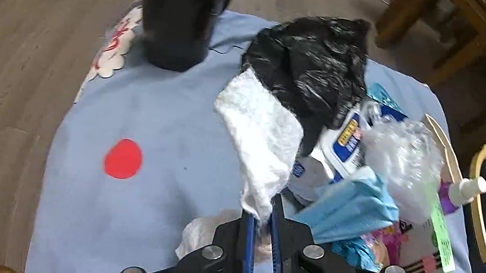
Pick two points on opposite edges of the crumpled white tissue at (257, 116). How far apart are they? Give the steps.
Real size ≈ 5.3 cm
Edges: (245, 70), (278, 191)
Size in the image = √((278 − 245)² + (191 − 70)²) = 125 px
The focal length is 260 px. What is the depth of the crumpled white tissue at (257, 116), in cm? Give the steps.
Distance from the camera = focal length × real size / size in the image = 260 × 5.3 / 125 = 11.0 cm
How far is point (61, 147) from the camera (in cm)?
18.2
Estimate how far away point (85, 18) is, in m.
0.55
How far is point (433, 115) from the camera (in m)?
0.37
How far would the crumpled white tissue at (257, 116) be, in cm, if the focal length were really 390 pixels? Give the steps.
Distance from the camera = focal length × real size / size in the image = 390 × 5.3 / 125 = 16.5 cm
